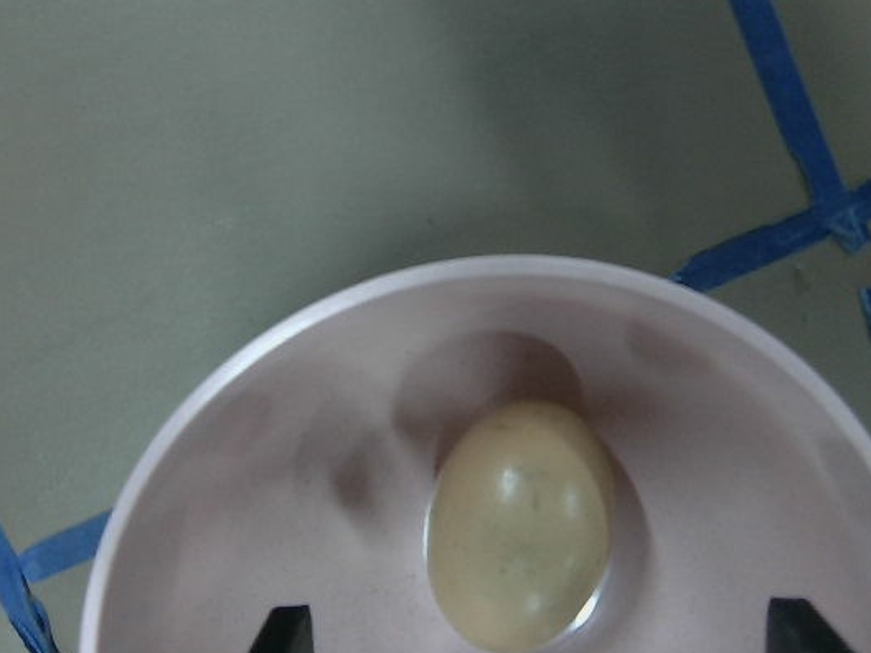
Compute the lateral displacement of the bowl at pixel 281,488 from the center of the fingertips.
Left 5.8 cm
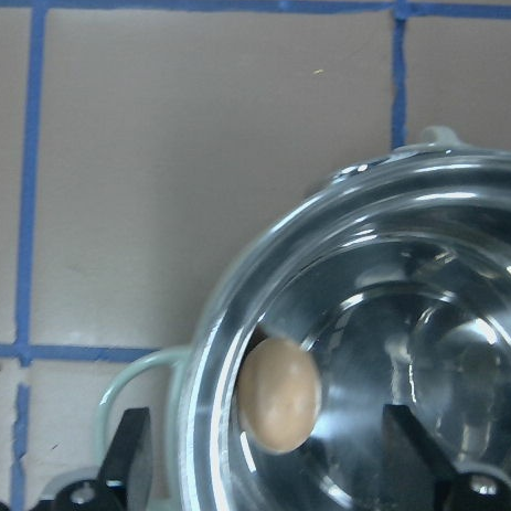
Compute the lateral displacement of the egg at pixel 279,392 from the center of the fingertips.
Right 1.5 cm
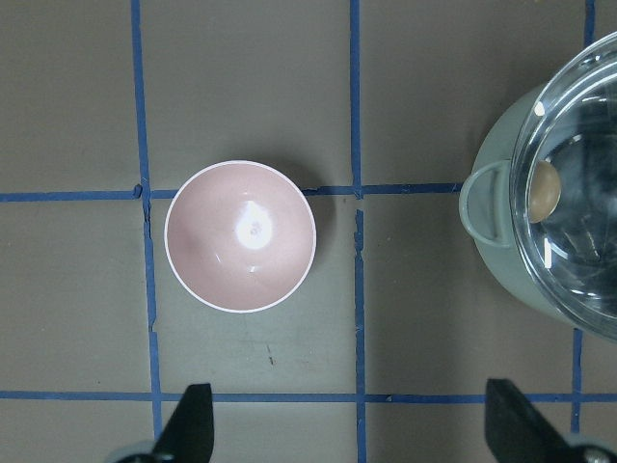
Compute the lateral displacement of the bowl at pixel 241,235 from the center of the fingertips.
Left 9.0 cm
